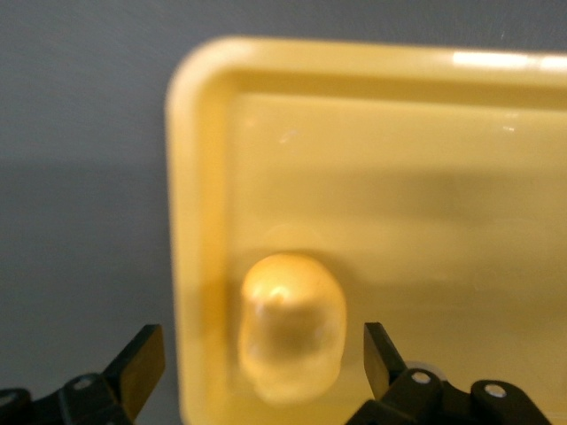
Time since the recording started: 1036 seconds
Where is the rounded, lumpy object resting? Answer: It is resting in the shallow tray.
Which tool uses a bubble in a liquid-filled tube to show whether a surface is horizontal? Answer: A spirit level
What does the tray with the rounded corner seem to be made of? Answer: It seems to be made of smooth, shiny plastic.
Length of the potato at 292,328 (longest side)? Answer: 9.0 cm.
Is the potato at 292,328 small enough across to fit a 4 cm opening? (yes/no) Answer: No.
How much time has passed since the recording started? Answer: 1036 seconds
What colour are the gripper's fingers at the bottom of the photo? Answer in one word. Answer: Black
